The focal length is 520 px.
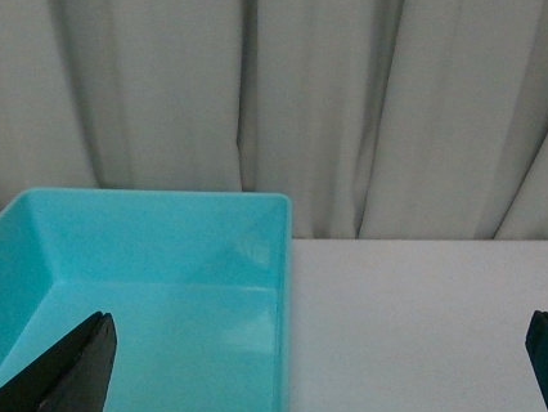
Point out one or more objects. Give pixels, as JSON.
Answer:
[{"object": "teal bin", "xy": [282, 278]}]

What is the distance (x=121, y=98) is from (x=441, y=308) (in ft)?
1.16

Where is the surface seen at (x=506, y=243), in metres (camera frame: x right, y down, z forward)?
(0.257, 0.042, 0.569)

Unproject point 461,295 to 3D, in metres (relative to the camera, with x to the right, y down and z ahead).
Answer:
(0.181, 0.086, 0.497)

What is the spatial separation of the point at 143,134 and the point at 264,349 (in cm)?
22.6

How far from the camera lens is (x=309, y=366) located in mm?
419

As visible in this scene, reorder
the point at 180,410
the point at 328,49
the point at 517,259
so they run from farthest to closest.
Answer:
1. the point at 517,259
2. the point at 328,49
3. the point at 180,410

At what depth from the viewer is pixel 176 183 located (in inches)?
20.16

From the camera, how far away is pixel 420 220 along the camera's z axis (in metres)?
0.56

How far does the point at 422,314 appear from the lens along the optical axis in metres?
0.47

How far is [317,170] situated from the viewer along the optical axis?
517mm

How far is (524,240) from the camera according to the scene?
1.893 feet

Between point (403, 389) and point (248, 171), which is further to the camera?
point (248, 171)

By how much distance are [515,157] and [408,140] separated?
12.1cm

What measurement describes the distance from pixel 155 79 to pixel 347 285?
26.5cm

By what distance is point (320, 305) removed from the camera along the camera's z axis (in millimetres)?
479

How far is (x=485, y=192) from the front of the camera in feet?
1.76

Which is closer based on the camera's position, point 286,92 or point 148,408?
point 148,408
